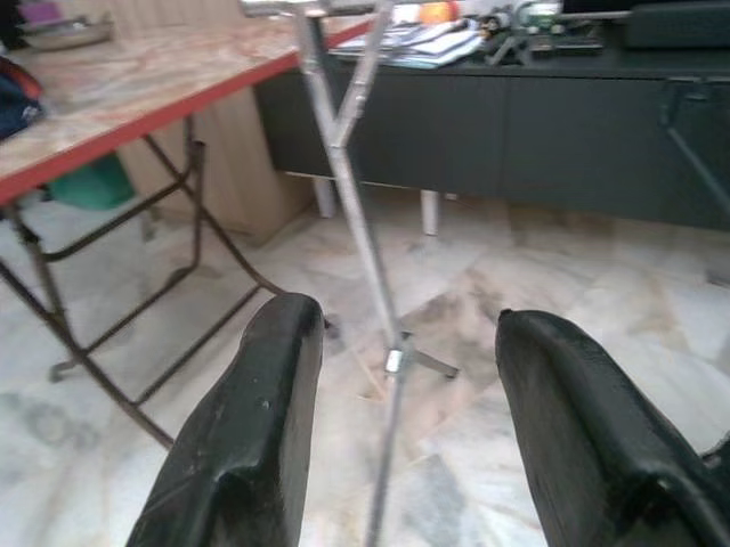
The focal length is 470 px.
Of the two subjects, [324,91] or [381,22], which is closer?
[381,22]

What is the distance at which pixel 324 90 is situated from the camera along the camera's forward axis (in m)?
0.48

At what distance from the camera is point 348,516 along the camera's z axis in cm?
86.5

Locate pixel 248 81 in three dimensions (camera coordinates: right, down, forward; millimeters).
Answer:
(-170, -276, 661)

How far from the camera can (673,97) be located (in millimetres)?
917

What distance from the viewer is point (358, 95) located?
466 millimetres

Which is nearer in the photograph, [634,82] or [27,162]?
[27,162]

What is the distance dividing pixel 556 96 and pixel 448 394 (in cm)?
70.6

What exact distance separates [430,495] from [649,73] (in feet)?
3.08

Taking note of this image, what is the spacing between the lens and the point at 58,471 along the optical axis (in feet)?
3.29

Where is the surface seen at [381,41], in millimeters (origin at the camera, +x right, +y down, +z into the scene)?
(13, -212, 421)

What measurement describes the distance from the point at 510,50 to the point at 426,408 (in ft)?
2.81

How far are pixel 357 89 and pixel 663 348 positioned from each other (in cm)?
99.6

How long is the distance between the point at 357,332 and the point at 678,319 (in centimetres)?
79.9

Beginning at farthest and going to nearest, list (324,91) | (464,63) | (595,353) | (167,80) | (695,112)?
(464,63) → (695,112) → (167,80) → (324,91) → (595,353)

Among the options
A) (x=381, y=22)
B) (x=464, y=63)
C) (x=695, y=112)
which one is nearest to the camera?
(x=381, y=22)

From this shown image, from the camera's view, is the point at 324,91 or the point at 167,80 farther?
the point at 167,80

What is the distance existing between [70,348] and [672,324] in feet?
4.36

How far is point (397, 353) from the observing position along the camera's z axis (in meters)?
0.75

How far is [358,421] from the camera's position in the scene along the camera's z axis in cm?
101.8

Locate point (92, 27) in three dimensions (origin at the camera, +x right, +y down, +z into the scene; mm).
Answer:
(-610, -550, 1028)

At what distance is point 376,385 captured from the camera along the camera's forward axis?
1085 mm

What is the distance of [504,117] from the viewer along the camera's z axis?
110.7 centimetres
